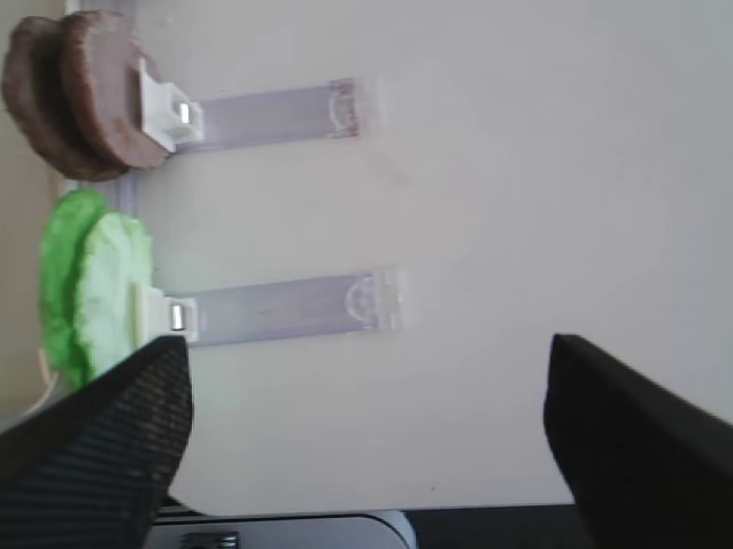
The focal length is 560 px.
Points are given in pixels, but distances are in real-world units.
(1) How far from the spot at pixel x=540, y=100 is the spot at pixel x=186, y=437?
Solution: I'd say 30.1 centimetres.
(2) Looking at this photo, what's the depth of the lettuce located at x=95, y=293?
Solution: 25.3 centimetres.
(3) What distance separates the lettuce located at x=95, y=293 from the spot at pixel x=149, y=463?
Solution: ~17.2 centimetres
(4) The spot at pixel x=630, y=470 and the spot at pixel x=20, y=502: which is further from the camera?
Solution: The spot at pixel x=630, y=470 is further away.
